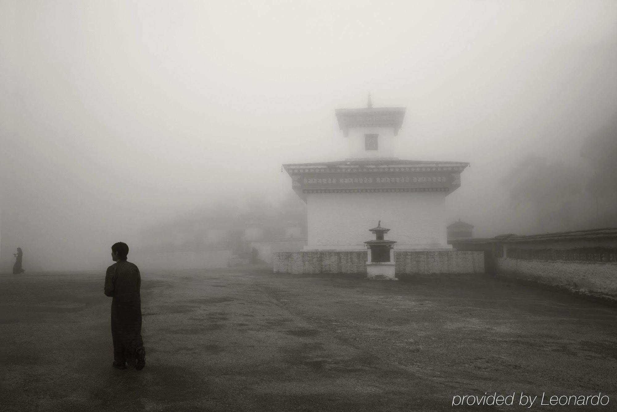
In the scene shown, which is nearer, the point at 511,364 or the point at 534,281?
the point at 511,364

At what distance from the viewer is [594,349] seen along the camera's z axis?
6.72m

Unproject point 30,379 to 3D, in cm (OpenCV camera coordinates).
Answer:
(-306, 191, 484)

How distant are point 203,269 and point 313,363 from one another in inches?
811

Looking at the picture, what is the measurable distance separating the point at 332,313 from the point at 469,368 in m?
4.24

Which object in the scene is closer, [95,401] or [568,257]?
[95,401]

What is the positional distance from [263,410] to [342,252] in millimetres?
15314

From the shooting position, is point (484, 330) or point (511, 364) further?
point (484, 330)

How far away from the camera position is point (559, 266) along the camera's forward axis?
13.5 meters

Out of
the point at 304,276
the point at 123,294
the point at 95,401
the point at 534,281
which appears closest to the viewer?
the point at 95,401

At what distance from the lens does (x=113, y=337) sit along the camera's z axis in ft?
17.6

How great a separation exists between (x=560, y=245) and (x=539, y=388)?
1005 centimetres

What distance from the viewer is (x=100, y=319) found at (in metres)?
8.05

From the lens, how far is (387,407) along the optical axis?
421 cm

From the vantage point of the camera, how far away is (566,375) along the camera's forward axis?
5.39 m

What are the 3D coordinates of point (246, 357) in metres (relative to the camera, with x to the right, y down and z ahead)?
(-0.84, 2.02, 5.89)

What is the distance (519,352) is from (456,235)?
38.0m

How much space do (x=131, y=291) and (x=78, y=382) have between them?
117cm

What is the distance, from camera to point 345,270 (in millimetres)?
19203

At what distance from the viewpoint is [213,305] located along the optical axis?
9914mm

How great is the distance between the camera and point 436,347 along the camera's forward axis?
6723mm

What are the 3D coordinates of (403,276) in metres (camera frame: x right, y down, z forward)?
(3.99, 2.97, 18.53)

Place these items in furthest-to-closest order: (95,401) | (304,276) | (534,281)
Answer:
(304,276) > (534,281) > (95,401)
